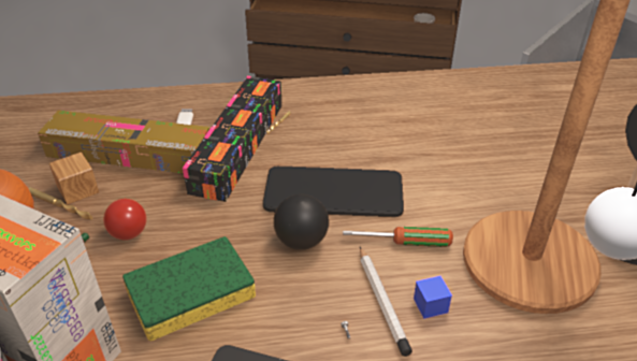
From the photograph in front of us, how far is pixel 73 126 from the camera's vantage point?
2.472 ft

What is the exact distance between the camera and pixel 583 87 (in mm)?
494

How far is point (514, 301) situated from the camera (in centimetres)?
58.3

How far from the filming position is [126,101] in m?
0.862

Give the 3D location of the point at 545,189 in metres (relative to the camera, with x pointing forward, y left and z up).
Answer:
(0.567, -0.205, -0.008)

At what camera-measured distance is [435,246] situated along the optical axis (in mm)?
651

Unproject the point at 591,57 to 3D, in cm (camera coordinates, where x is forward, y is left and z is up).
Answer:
(47.9, -20.7, 9.3)

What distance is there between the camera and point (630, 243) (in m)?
0.355

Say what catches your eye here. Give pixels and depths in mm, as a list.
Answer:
- ball (125,219): 632 mm
- pencil (386,305): 581 mm
- box (121,140): 732 mm

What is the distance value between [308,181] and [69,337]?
32.2cm

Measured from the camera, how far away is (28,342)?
0.445m

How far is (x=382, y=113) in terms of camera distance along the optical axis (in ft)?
2.764

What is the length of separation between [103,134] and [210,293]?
0.275m
